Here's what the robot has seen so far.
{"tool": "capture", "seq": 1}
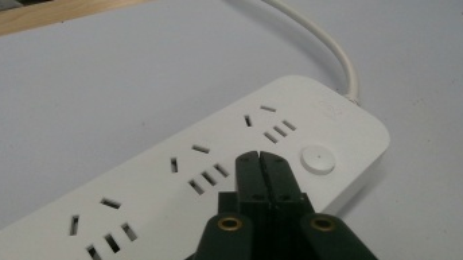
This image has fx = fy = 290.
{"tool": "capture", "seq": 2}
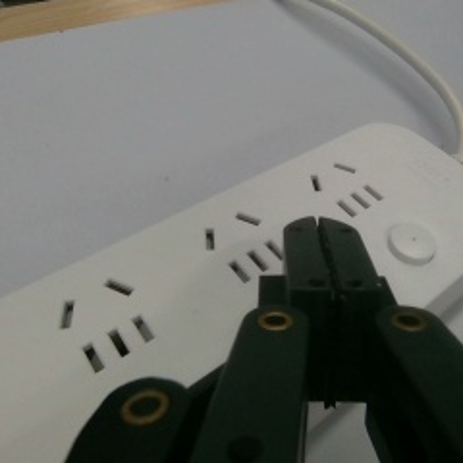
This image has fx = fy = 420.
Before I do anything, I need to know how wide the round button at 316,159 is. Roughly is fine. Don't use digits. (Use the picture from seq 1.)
fourteen millimetres
